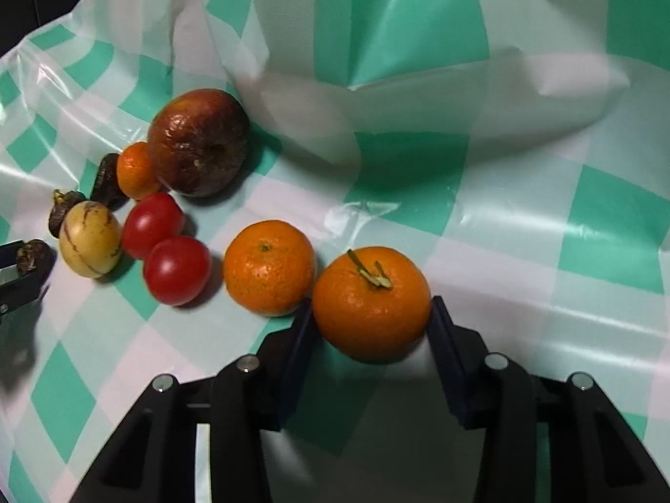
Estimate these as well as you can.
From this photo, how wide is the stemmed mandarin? Looks like 43 millimetres.
